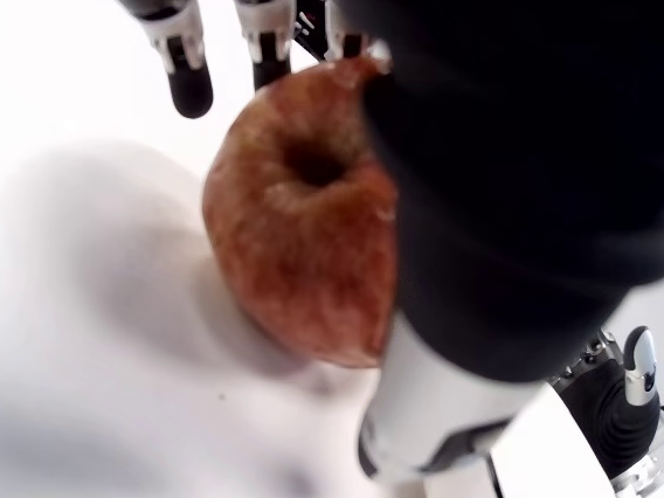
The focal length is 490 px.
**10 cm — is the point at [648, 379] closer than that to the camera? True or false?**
False

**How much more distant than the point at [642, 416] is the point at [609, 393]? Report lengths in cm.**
About 4.0 cm.

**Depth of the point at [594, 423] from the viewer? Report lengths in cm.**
23.8 cm from the camera.

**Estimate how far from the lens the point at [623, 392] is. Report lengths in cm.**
Looks like 21.8 cm.

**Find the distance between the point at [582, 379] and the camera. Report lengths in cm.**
Its depth is about 26.3 cm.

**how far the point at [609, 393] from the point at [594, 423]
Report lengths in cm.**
Approximately 2.0 cm.

